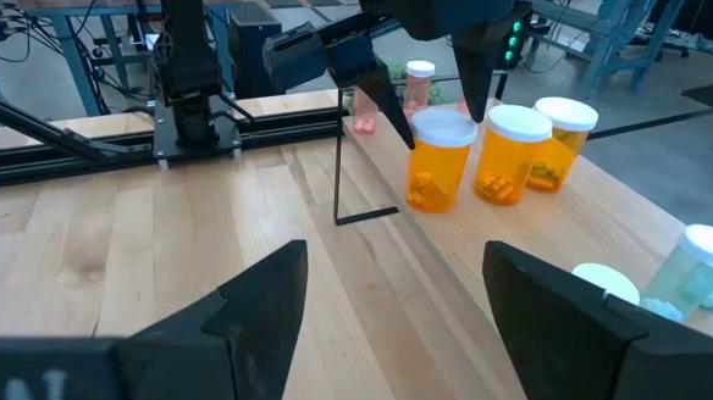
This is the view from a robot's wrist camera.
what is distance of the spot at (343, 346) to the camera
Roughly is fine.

37 cm

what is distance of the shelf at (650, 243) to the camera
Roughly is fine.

28 cm

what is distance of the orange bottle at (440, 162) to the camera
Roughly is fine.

28 cm

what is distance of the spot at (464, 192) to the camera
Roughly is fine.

32 cm

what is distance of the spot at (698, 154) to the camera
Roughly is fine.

241 cm

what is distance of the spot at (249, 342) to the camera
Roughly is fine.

7 cm

